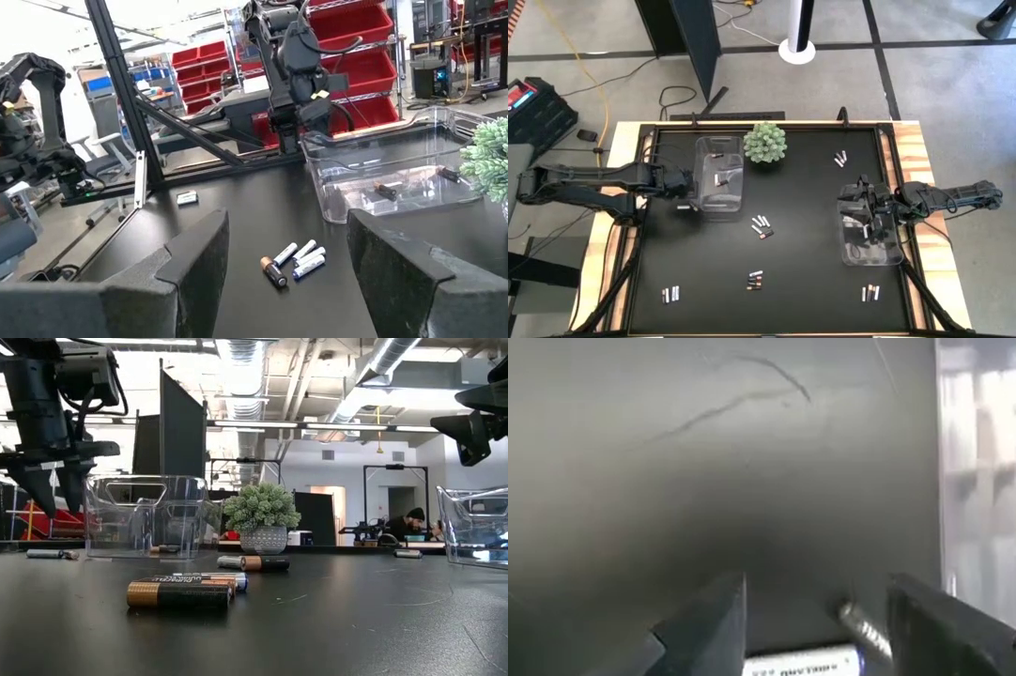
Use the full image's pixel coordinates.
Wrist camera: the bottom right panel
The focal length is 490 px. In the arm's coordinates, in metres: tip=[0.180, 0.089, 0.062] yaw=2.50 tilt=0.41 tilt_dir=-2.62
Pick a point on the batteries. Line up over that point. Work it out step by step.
Batteries: pixel (801, 672)
Where the gripper would land: (766, 569)
Gap right in the image ≈ 0.013 m
Gap up in the image ≈ -0.038 m
Image right, in the arm's axes = (cos(yaw), sin(yaw)) = (cos(2.50), sin(2.50)) = (-0.801, 0.598)
Image up, in the arm's axes = (-sin(yaw), cos(yaw)) = (-0.598, -0.801)
Move = gap right × image right + gap up × image up = 0.013 × (-0.801, 0.598) + (-0.038) × (-0.598, -0.801) = (0.012, 0.038) m
Target = tip + move = (0.180, 0.089) + (0.012, 0.038) = (0.192, 0.127) m
Distance to move = √(0.012² + 0.038²) = 0.040 m
Lined up before moving (within 0.02 m)? 0.040 ≥ 0.02, so no
